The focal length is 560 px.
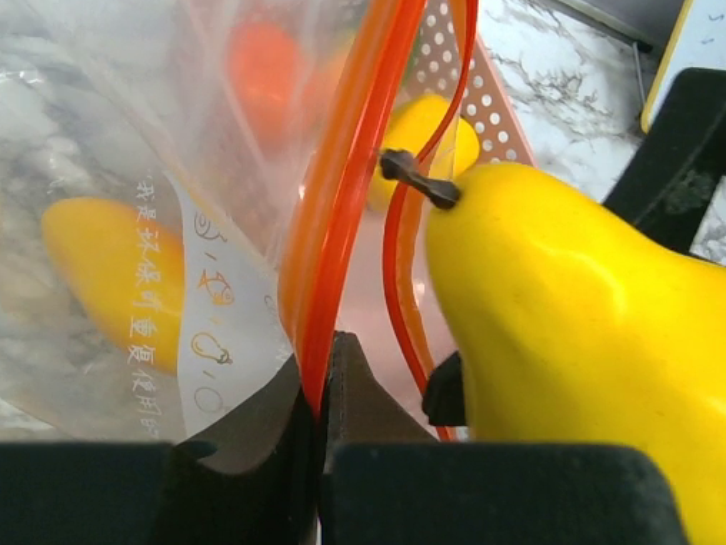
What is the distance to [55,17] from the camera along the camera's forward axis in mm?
331

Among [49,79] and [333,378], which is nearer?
[333,378]

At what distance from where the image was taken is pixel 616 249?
0.088m

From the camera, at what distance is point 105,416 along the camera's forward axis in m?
0.291

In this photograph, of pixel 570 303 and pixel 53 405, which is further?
pixel 53 405

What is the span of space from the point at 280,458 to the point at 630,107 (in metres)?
0.699

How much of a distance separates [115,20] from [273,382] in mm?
330

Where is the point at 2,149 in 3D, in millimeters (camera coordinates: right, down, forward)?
(-199, -68, 304)

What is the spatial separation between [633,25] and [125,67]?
2.021 feet

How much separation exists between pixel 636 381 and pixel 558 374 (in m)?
0.011

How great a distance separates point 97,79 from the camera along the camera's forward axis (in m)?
0.330

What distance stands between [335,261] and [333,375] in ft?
0.083

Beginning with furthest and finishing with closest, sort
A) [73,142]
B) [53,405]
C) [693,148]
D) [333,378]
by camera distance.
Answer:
[73,142] > [53,405] > [693,148] > [333,378]

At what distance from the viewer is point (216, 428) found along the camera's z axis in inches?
3.32

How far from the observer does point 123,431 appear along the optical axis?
0.290 meters

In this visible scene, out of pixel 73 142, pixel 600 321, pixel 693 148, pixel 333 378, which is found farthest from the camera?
pixel 73 142

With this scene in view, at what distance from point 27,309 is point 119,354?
0.060 metres

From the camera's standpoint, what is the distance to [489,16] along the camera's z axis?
551mm

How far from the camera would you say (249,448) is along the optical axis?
0.245 feet

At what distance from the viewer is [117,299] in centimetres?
25.9

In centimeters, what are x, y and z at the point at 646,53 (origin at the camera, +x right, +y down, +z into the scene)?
(35.3, -27.2, 69.7)

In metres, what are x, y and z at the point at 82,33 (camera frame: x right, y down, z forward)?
(-0.171, -0.145, 0.335)

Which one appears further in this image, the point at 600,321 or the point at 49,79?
the point at 49,79
